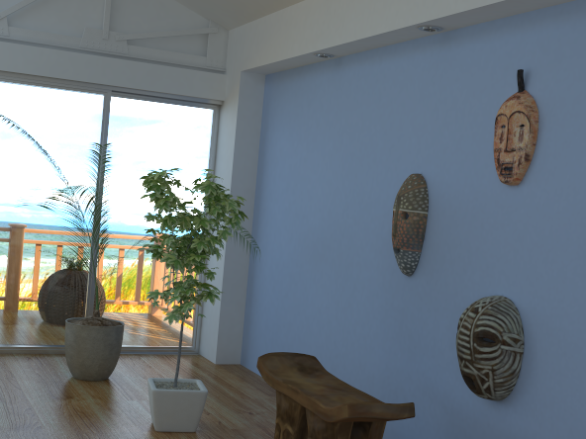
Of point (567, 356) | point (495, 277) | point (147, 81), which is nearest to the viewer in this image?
point (567, 356)

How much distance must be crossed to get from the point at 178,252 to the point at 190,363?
2.07 meters

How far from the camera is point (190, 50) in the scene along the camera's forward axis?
678 centimetres

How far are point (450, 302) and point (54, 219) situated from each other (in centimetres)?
333

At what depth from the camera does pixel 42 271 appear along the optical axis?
251 inches

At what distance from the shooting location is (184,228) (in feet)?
15.2

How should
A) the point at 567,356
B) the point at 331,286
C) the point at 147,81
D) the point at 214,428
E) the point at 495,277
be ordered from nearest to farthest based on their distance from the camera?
1. the point at 567,356
2. the point at 495,277
3. the point at 214,428
4. the point at 331,286
5. the point at 147,81

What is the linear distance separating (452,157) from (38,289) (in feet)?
11.3

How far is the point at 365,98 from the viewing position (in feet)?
16.9

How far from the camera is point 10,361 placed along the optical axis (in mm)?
6050

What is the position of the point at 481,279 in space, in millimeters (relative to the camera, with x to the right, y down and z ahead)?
(867, 275, 4032)

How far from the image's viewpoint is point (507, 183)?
3.86 metres

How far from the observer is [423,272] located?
176 inches

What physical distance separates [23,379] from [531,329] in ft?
10.9

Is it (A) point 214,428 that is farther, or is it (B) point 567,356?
(A) point 214,428

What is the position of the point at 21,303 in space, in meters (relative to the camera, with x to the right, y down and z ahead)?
(-1.96, 0.60, 6.34)

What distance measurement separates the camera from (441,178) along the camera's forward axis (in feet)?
14.4

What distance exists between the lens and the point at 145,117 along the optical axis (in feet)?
21.9

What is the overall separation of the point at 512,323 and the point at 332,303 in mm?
1774

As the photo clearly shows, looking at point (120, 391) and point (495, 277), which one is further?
point (120, 391)

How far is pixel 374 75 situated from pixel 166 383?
211cm

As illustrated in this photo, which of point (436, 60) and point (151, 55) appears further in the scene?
point (151, 55)

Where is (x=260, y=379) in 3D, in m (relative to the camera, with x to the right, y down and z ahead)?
(-0.23, 1.13, 6.19)
